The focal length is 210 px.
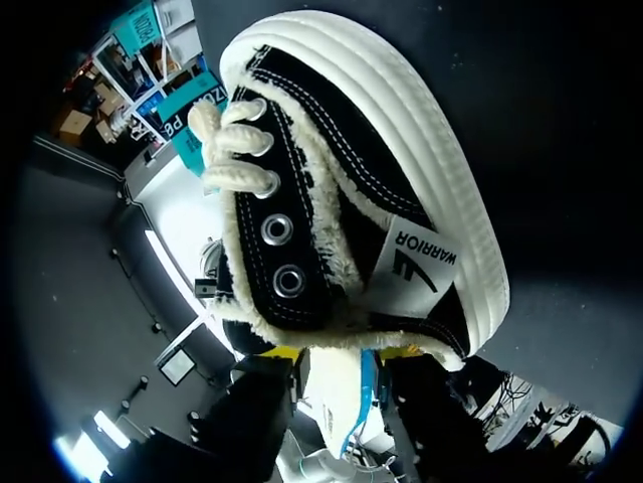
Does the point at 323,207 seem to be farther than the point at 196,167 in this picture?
No

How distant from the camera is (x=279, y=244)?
0.07 meters

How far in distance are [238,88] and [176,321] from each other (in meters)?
3.83

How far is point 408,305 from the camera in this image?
81 mm

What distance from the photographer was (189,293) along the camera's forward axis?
268.0cm

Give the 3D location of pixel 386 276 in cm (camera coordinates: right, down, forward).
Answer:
(1.9, 0.7, 7.7)

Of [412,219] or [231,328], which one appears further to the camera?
[231,328]

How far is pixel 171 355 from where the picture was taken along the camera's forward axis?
3.856 feet

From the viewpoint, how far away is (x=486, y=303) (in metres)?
0.09

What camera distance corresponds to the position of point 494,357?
13.5 centimetres

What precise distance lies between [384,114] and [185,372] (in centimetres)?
196.2

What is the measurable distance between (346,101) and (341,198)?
3.8 centimetres

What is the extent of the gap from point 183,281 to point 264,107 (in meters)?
3.49

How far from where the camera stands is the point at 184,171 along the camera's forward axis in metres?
2.58

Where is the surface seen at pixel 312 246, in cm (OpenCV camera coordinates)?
(-0.8, -0.4, 7.6)

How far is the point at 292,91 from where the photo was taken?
2.43 inches
